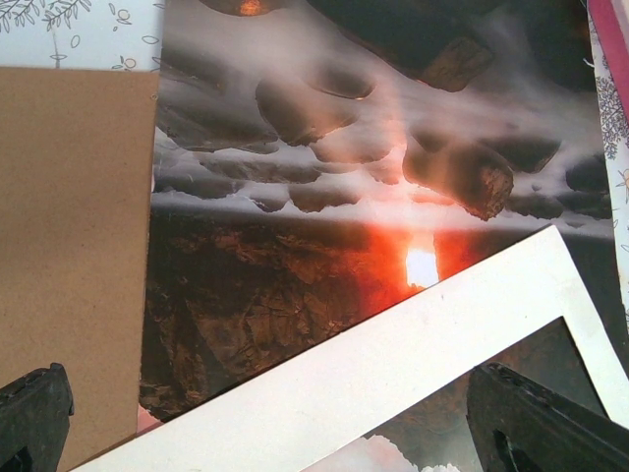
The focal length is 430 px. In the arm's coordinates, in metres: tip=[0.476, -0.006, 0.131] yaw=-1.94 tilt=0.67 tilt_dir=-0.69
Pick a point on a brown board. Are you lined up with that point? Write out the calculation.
Brown board: at (28, 138)
Where the gripper would land, going straight down: (209, 350)
Error right in the picture ≈ -0.088 m
Error up in the picture ≈ 0.101 m
Picture right, in the arm's axes = (cos(yaw), sin(yaw)) = (cos(-1.94), sin(-1.94)) = (-0.361, -0.933)
Picture up, in the arm's axes = (-sin(yaw), cos(yaw)) = (0.933, -0.361)
Move = error right × picture right + error up × picture up = -0.088 × (-0.361, -0.933) + 0.101 × (0.933, -0.361) = (0.126, 0.046) m
Goal = tip + move = (0.476, -0.006) + (0.126, 0.046) = (0.602, 0.040) m
Distance to move = √(0.126² + 0.046²) = 0.134 m
Lined up (within 0.02 m)? 0.134 ≥ 0.02, so no
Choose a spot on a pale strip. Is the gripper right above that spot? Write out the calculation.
Pale strip: at (283, 420)
Where the gripper would land, going straight down: (209, 350)
Error right in the picture ≈ 0.037 m
Error up in the picture ≈ -0.034 m
Picture right, in the arm's axes = (cos(yaw), sin(yaw)) = (cos(-1.94), sin(-1.94)) = (-0.361, -0.933)
Picture up, in the arm's axes = (-sin(yaw), cos(yaw)) = (0.933, -0.361)
Move = error right × picture right + error up × picture up = 0.037 × (-0.361, -0.933) + (-0.034) × (0.933, -0.361) = (-0.045, -0.022) m
Goal = tip + move = (0.476, -0.006) + (-0.045, -0.022) = (0.431, -0.028) m
Distance to move = √((-0.045)² + (-0.022)²) = 0.050 m
Lined up (within 0.02 m)? 0.050 ≥ 0.02, so no
